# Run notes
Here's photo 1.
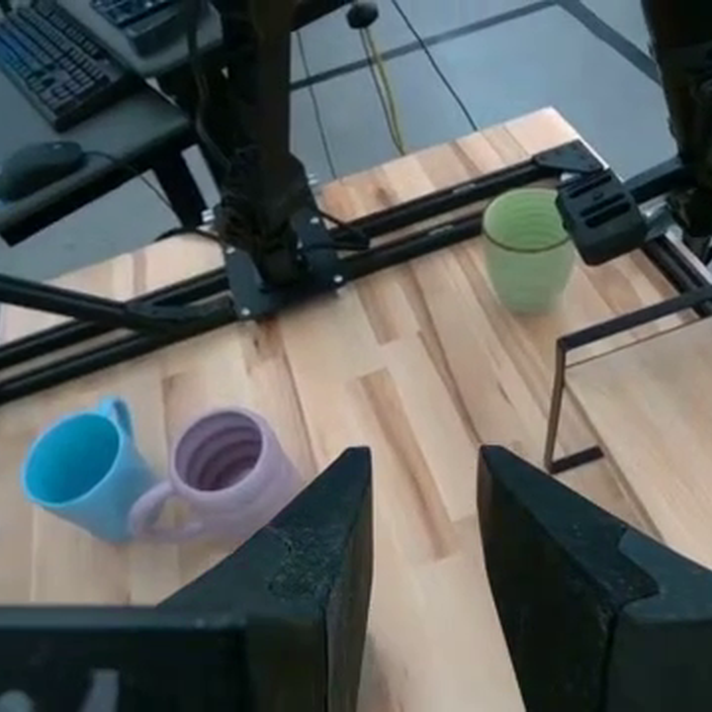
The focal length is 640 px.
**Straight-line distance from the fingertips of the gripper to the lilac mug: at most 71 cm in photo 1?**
yes

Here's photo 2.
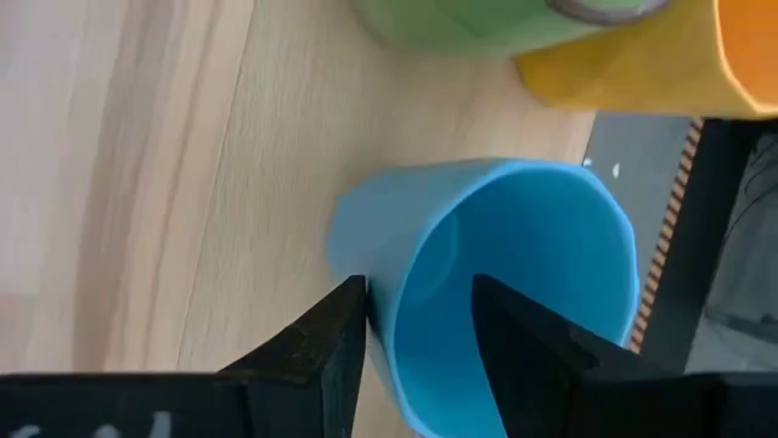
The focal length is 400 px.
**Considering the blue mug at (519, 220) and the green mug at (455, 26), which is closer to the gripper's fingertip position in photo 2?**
blue mug

